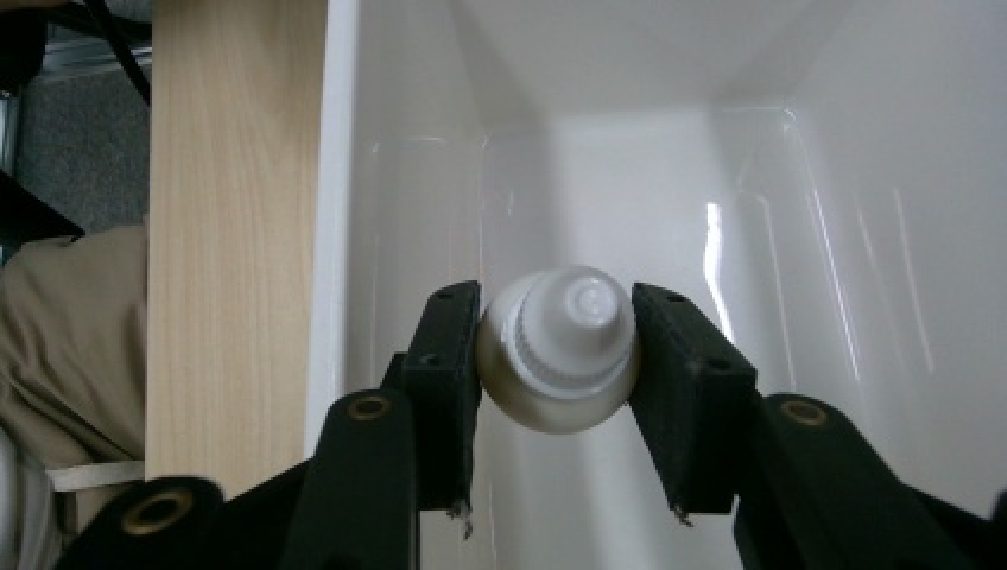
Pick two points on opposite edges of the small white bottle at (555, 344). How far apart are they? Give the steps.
Actual size ≈ 2.7 cm
Opposite edges: (544, 273), (570, 430)
Apparent size = √((570 - 544)² + (430 - 273)²) = 159 px
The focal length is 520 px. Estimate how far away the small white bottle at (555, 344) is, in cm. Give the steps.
Depth = focal length · actual size / apparent size = 520 · 2.7 / 159 = 8.8 cm
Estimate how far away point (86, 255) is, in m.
0.348
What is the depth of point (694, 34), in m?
0.192
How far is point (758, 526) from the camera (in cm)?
6.9
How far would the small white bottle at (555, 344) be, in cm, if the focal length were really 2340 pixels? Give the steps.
Depth = focal length · actual size / apparent size = 2340 · 2.7 / 159 = 39.7 cm
